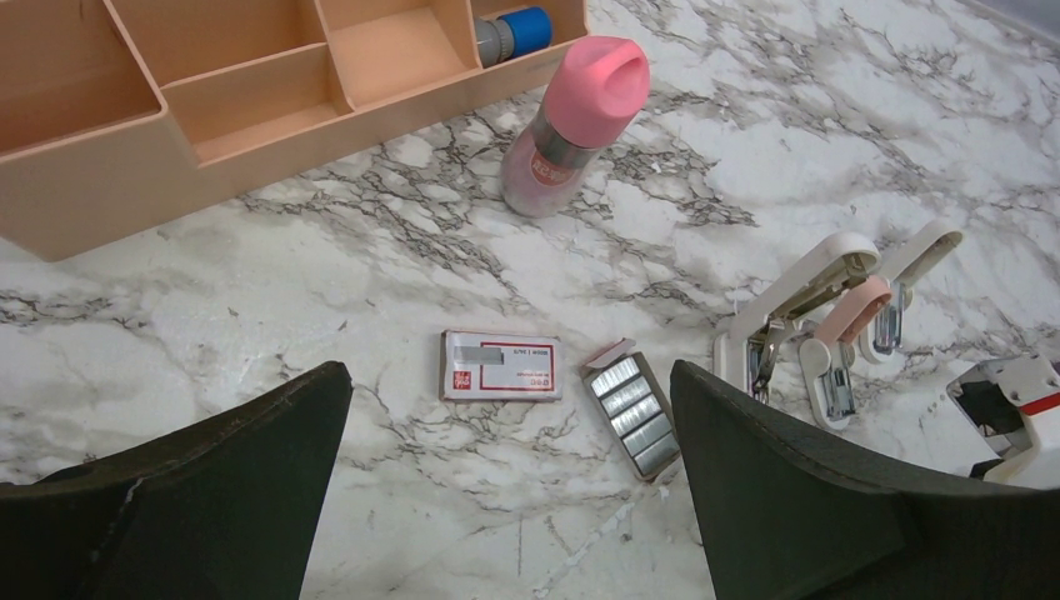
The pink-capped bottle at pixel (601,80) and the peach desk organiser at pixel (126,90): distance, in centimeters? 23.5 cm.
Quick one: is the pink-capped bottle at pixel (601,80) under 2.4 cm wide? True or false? False.
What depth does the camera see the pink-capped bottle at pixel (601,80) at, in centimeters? 22.7 cm.
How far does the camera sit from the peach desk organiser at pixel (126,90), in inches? 10.5 in.
